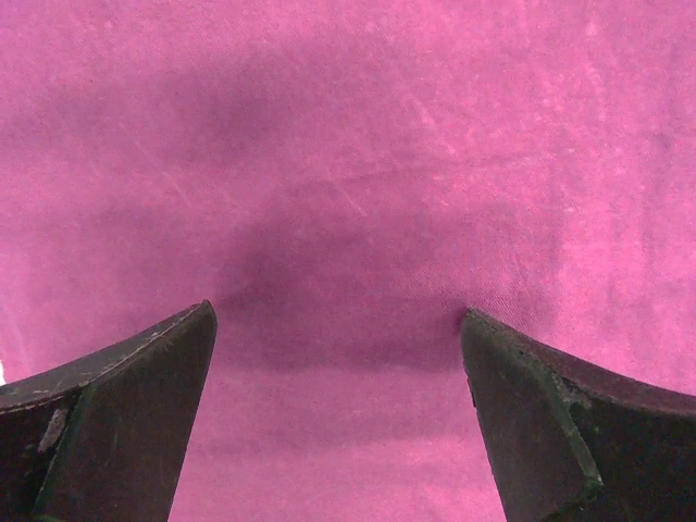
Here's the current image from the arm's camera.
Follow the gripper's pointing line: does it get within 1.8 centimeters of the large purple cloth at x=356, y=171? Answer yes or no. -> no
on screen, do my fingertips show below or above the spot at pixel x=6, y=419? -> above
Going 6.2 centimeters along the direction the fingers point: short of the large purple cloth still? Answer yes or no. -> no
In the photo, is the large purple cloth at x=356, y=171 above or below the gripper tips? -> above
